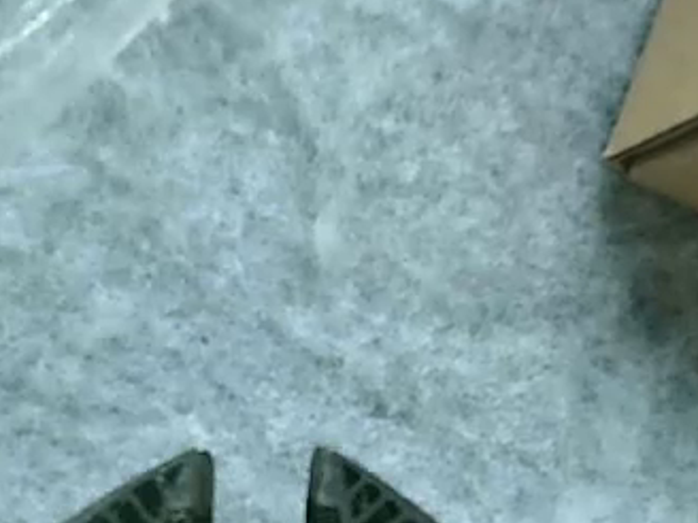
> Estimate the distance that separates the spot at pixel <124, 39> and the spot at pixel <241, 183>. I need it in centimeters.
2.6 centimeters
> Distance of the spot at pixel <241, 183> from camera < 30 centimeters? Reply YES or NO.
YES
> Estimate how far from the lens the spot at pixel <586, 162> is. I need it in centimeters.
15.3 centimeters
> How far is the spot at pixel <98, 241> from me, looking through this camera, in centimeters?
13.2 centimeters
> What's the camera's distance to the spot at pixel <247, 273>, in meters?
0.136 meters
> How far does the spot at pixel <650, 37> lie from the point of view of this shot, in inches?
6.1 inches
